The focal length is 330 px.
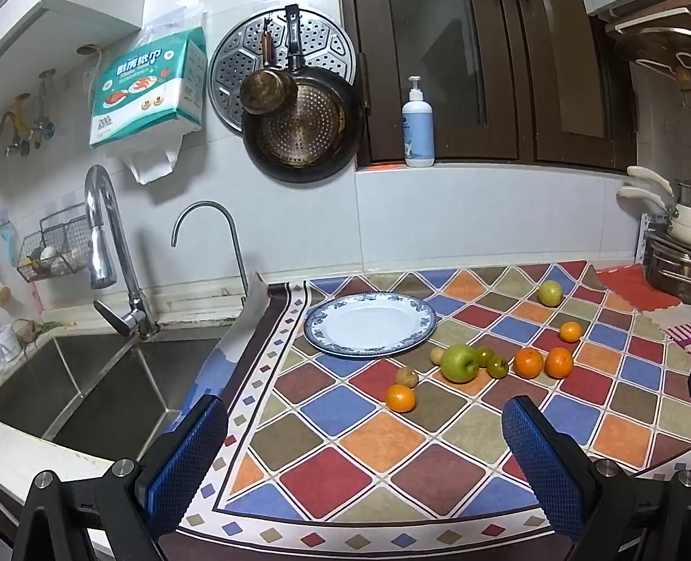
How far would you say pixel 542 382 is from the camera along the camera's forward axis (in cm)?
36.2

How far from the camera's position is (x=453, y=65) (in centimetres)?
59.4

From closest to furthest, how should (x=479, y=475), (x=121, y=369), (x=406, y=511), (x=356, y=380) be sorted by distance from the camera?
(x=406, y=511) → (x=479, y=475) → (x=356, y=380) → (x=121, y=369)

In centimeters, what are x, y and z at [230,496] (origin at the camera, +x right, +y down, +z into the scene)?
(-11.6, 20.7, 26.1)

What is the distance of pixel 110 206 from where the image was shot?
0.538m

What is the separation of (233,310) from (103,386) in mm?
328

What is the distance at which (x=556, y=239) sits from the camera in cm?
64.2

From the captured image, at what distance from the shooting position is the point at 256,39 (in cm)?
51.4

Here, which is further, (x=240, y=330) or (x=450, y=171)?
(x=450, y=171)

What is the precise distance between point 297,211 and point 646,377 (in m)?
0.676

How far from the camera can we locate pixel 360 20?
55.7 centimetres

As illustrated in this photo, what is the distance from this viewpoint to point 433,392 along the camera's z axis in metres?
0.381

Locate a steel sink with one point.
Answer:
(76, 390)

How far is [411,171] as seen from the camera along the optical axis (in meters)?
0.613

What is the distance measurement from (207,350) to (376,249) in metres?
0.388

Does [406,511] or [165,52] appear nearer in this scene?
[406,511]

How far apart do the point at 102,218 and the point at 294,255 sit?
0.389m

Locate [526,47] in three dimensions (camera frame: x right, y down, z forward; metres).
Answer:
(0.406, -0.556, 0.548)
